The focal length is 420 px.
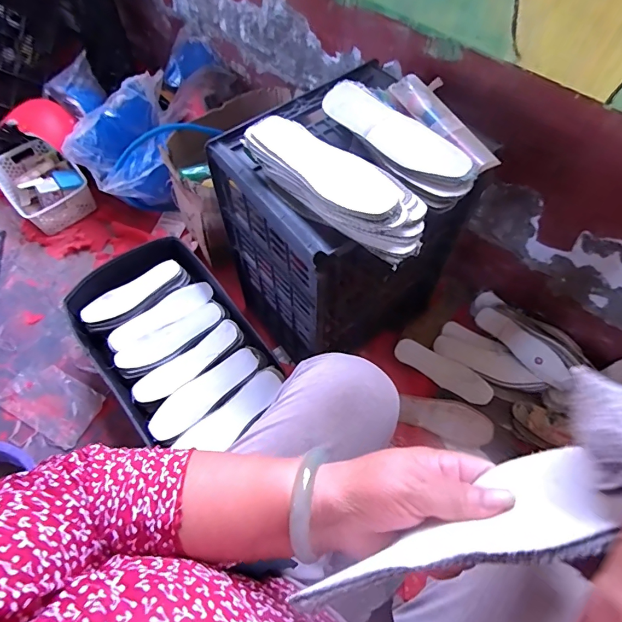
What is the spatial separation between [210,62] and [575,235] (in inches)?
40.54

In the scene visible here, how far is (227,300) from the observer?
34.65 inches

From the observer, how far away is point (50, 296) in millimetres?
1085

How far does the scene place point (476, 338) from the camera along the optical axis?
36.84 inches

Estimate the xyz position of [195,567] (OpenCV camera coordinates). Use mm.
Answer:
(-80, 176, 282)

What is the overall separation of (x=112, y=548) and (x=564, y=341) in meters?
0.90

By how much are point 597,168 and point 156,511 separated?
0.74m

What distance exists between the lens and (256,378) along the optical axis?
749 mm

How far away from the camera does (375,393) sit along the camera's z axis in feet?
1.50

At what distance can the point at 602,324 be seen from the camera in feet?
2.78

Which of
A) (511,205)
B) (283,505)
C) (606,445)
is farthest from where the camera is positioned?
(511,205)

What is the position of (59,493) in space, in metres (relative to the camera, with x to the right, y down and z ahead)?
(-0.176, 0.128, 0.285)

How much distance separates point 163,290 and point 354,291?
0.43 meters

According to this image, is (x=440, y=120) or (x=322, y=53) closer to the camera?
(x=440, y=120)

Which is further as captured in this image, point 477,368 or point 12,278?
point 12,278

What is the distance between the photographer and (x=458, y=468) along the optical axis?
28.3 centimetres

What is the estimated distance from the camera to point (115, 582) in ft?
0.79

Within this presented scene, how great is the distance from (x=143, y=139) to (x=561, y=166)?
0.86 meters

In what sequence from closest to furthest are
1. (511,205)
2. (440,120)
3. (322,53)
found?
(440,120), (511,205), (322,53)

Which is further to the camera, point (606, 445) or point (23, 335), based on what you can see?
point (23, 335)

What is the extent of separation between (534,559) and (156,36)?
5.376 ft

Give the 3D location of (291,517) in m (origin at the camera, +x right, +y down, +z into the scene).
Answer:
(-0.014, 0.137, 0.277)

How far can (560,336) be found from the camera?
901 millimetres
